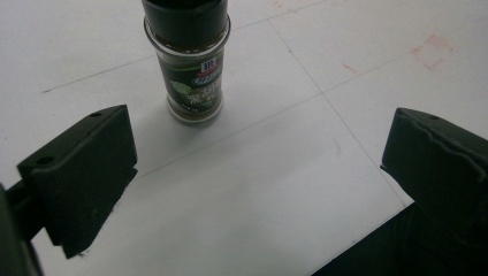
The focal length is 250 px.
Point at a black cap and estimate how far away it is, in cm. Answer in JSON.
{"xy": [187, 22], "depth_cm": 10.1}
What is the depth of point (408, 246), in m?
0.168
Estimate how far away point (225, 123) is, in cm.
19.0
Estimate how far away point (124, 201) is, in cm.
15.9
